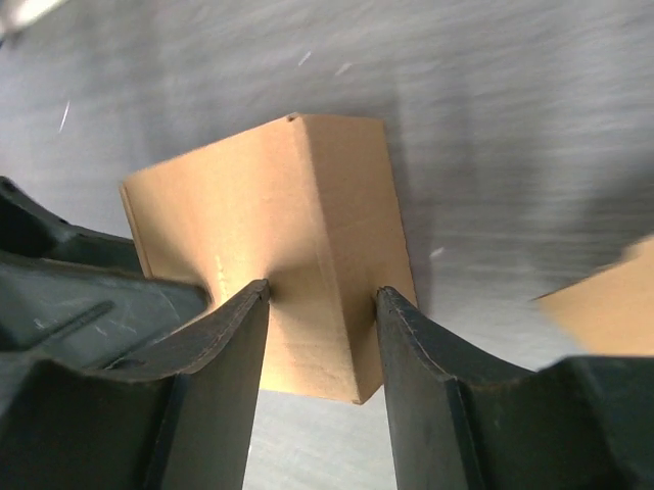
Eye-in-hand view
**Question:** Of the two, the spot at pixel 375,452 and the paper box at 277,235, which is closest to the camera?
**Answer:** paper box at 277,235

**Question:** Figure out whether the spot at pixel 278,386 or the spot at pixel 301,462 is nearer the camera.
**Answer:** spot at pixel 278,386

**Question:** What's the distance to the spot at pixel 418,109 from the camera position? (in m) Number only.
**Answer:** 0.16

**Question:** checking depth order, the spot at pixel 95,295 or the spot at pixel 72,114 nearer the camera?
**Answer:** spot at pixel 95,295

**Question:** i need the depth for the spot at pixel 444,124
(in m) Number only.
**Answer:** 0.16

